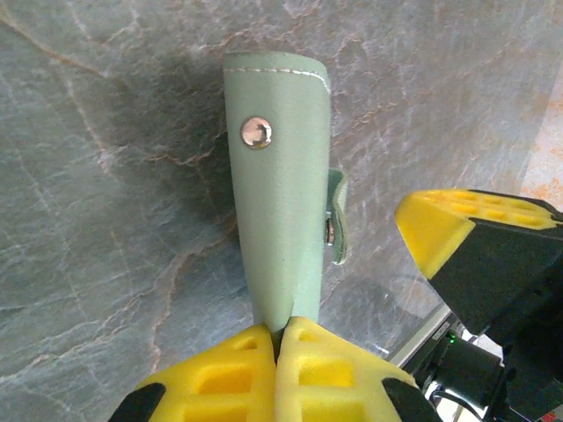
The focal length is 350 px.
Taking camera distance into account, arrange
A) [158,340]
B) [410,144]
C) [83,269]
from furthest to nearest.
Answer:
[410,144], [158,340], [83,269]

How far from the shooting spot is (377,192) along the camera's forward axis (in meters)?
0.200

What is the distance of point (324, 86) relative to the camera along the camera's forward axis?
3.10 inches

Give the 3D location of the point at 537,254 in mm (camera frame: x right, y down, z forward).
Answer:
(102, 17, 135)

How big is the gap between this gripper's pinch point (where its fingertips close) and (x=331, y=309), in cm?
11.5

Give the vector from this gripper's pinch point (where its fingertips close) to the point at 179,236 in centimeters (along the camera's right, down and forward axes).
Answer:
(-3.3, -2.7, 1.8)

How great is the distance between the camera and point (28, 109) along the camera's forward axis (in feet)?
0.242

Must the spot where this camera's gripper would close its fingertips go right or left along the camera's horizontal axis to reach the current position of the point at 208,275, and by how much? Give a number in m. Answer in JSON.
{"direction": "left", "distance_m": 0.026}

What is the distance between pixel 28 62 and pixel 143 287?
66 millimetres

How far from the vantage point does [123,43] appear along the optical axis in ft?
0.272

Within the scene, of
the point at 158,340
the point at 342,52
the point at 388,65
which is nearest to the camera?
the point at 158,340

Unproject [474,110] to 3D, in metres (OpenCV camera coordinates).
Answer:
(0.160, -0.083, 0.279)

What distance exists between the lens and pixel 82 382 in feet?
0.334

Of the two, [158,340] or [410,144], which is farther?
[410,144]

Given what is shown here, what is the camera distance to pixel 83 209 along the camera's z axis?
88 millimetres

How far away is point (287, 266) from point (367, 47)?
117 mm

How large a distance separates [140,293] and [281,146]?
0.068m

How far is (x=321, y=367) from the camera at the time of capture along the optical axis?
0.071 meters

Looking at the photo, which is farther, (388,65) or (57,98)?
(388,65)

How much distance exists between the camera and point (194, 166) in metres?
0.108

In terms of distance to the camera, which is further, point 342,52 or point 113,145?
point 342,52

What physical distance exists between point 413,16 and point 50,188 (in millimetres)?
178

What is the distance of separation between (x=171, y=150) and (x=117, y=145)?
0.051ft

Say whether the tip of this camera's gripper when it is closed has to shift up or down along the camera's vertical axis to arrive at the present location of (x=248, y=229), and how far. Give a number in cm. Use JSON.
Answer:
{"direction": "up", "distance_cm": 3.1}

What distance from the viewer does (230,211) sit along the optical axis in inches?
4.87

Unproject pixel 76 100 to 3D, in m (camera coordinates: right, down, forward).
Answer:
(-0.046, -0.026, 0.080)
